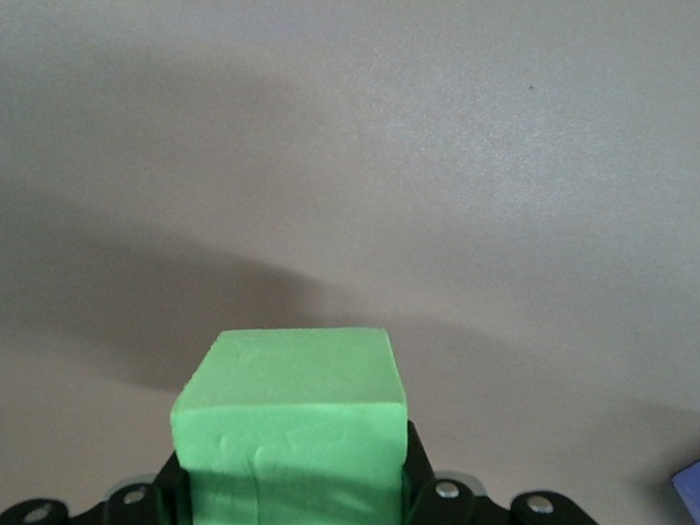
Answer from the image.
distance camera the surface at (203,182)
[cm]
As far as I can tell, the surface at (203,182) is 20.8 cm from the camera.

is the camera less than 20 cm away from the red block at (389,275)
I'd need a view that shows the red block, and this one doesn't.

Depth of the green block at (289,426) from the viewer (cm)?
From the lens, the green block at (289,426) is about 12.0 cm away.

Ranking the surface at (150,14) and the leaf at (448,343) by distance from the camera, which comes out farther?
This photo doesn't show any leaf.

